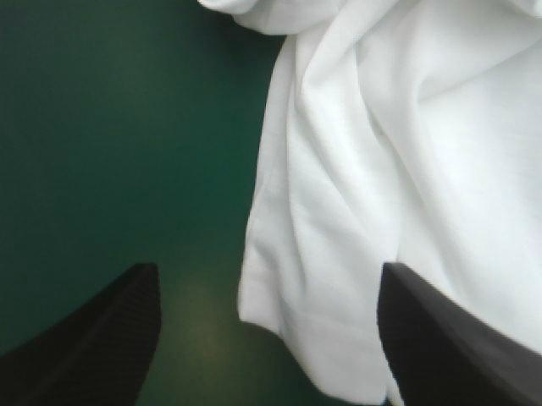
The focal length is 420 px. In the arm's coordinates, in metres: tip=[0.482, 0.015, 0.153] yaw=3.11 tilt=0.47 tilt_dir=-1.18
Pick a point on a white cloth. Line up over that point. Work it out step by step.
White cloth: at (401, 143)
Where the gripper would land: (298, 265)
Offset right in the picture ≈ 0.043 m
Offset up in the picture ≈ 0.048 m
Picture right, in the arm's axes = (cos(yaw), sin(yaw)) = (cos(3.11), sin(3.11)) = (-1.000, 0.032)
Picture up, in the arm's axes = (-sin(yaw), cos(yaw)) = (-0.032, -1.000)
Move = offset right × picture right + offset up × picture up = 0.043 × (-1.000, 0.032) + 0.048 × (-0.032, -1.000) = (-0.045, -0.047) m
Goal = tip + move = (0.482, 0.015) + (-0.045, -0.047) = (0.437, -0.032) m
Length of the move = √((-0.045)² + (-0.047)²) = 0.065 m
Lined up before moving (within 0.02 m)? 0.065 ≥ 0.02, so no
